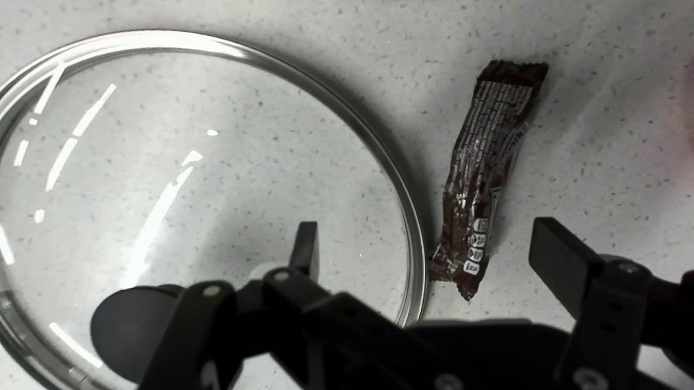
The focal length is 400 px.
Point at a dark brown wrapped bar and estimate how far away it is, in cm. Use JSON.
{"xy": [485, 173], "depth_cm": 19.3}
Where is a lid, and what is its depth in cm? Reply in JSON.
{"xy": [190, 109], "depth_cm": 21.6}
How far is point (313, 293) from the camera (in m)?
0.104
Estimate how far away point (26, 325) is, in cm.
26.4
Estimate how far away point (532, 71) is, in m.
0.188
